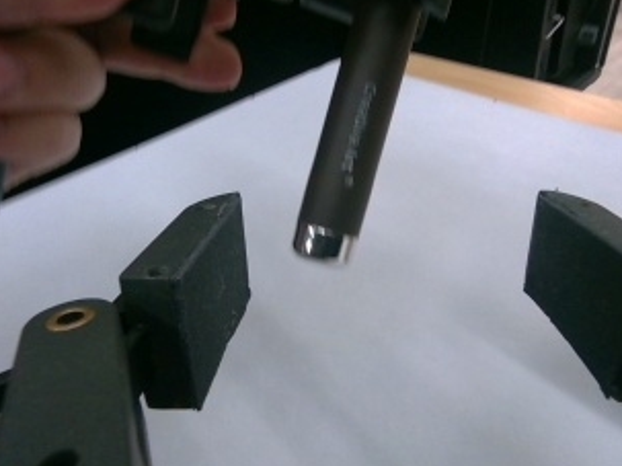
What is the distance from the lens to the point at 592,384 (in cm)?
17.5

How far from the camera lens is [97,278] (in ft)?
0.909

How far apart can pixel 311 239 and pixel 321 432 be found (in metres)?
0.099

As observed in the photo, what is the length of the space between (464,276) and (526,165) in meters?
0.121

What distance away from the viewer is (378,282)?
24.0 centimetres

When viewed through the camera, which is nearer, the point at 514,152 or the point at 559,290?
the point at 559,290

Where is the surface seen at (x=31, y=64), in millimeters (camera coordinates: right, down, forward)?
(-68, -41, 116)

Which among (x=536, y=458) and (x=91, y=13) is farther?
(x=536, y=458)

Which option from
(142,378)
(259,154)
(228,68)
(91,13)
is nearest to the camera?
(142,378)

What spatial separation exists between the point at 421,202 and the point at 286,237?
91 mm

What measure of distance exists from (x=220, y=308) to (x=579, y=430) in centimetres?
15.4

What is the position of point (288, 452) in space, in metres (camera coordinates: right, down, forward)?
(-0.009, 0.087, 0.179)

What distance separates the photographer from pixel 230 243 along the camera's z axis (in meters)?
0.095

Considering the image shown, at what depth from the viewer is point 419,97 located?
0.403 metres

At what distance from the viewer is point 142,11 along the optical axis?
0.118 m

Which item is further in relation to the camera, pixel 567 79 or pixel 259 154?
pixel 567 79

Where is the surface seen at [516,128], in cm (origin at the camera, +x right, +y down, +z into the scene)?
(16.5, -8.4, 34.3)

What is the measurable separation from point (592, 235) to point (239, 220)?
0.238ft

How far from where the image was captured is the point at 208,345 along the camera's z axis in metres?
0.085

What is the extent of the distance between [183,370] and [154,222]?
0.822 ft

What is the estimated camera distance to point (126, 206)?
13.09 inches

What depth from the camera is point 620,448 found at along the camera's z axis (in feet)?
0.507

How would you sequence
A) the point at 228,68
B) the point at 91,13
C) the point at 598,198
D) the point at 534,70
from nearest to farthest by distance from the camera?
the point at 91,13
the point at 228,68
the point at 598,198
the point at 534,70
